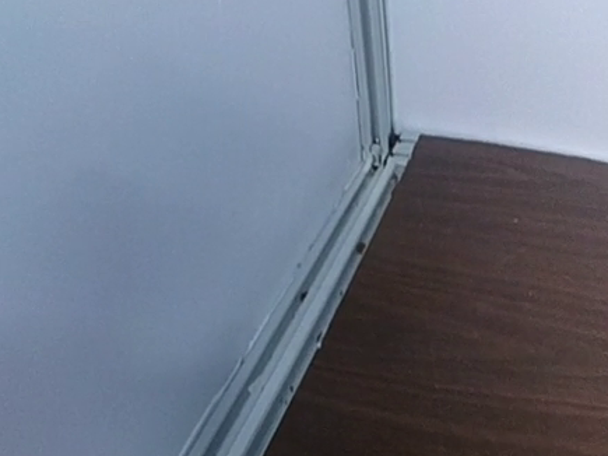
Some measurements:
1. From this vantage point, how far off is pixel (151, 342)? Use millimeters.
216 mm
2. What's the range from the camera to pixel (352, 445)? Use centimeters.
21.9 cm
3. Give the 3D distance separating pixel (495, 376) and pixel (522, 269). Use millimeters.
92 mm
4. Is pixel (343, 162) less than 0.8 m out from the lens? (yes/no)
Yes
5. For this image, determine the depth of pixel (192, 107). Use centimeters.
22.9 cm
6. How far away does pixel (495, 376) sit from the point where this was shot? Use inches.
9.3 in
